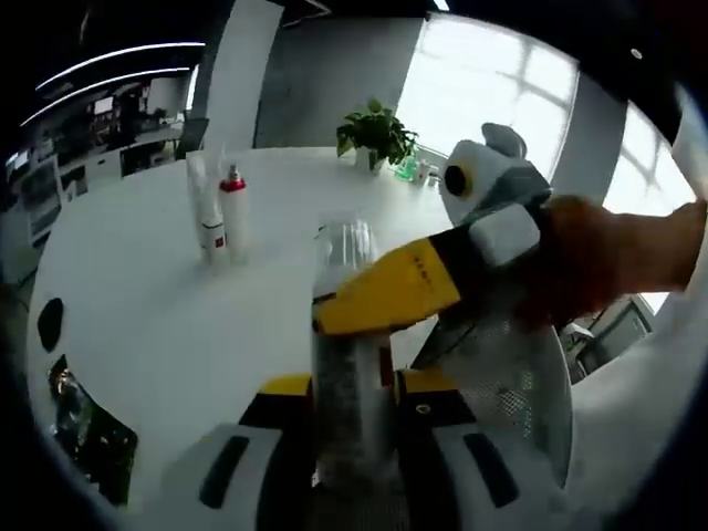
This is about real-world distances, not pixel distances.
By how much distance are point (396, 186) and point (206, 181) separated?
868 mm

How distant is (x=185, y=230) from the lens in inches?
15.44

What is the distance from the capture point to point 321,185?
2.534 feet

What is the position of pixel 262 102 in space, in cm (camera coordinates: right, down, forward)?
(-147.3, -252.8, 274.6)

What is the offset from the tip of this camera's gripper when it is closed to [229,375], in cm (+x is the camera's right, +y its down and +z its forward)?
(-14.1, 7.3, 8.7)

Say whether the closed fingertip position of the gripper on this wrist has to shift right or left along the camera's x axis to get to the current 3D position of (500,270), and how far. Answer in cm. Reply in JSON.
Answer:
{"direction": "right", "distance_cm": 5.8}

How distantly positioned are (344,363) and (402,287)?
3.5cm

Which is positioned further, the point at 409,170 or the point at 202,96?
the point at 202,96

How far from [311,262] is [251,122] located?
9.735 feet

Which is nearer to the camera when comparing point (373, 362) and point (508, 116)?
point (373, 362)

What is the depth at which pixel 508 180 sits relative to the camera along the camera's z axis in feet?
0.38

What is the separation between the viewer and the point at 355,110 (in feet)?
7.52

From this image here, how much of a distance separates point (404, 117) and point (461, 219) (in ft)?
8.32

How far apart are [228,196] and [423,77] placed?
2560 millimetres

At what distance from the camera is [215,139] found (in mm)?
2104

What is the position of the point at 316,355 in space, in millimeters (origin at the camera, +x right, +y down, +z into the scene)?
(-16, 35, 84)

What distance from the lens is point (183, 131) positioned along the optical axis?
1.47m

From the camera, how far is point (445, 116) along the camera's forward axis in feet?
6.26

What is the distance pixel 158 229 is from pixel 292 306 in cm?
37.4

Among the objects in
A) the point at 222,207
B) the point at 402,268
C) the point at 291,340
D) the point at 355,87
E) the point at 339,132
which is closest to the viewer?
the point at 402,268

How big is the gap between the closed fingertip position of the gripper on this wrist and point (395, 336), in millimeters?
213

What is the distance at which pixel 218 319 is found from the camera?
26.5 cm

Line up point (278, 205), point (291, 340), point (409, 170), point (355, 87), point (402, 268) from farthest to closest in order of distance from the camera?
1. point (355, 87)
2. point (409, 170)
3. point (278, 205)
4. point (291, 340)
5. point (402, 268)

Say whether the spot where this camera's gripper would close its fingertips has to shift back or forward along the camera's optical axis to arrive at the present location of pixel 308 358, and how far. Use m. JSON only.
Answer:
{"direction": "forward", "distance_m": 0.137}

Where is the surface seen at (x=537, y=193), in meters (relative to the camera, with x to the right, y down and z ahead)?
(0.108, -0.044, 0.105)

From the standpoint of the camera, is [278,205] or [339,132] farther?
[339,132]

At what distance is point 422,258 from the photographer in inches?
3.03
